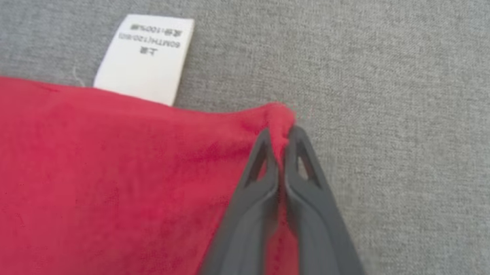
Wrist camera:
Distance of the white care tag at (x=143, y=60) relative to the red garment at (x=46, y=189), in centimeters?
5.4 cm
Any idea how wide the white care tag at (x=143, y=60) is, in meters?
0.028 m
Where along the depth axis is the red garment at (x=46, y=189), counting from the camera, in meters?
0.107 m
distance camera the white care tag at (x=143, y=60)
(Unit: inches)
4.8 in
